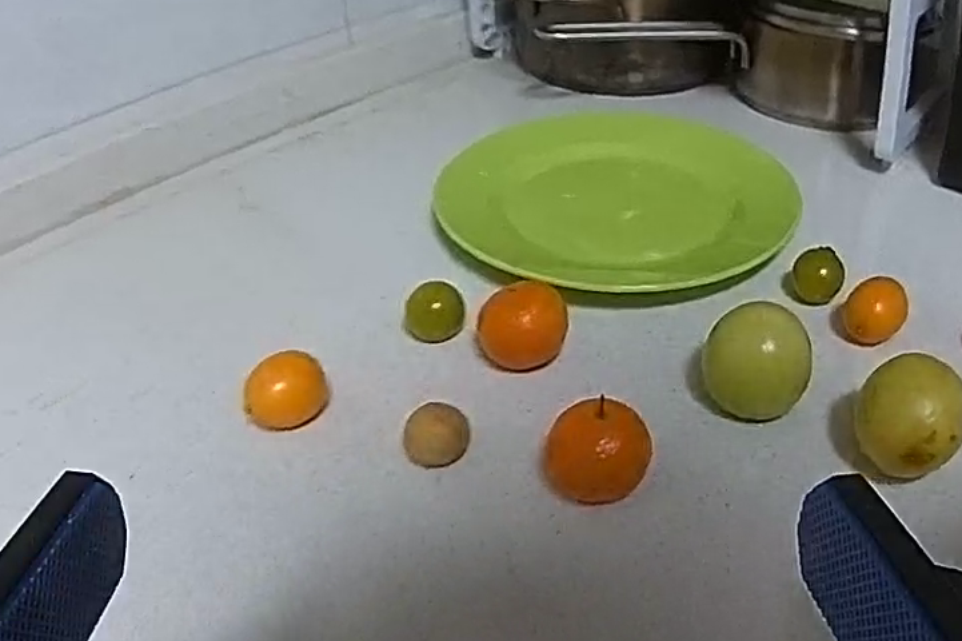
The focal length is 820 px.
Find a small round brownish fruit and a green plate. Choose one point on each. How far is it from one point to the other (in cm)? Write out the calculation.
Small round brownish fruit: at (438, 433), depth ≈ 32.1 cm
Green plate: at (638, 203), depth ≈ 49.3 cm
Offset in the image plane ≈ 15.4 cm
Depth offset = 49.3 − 32.1 = 17.2 cm
Straight-line distance = √(offset in the image plane² + depth offset²) = √(15.4² + 17.2²) = 23.1 cm
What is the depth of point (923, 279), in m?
0.407
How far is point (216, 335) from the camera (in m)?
0.413
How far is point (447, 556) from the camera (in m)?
0.286
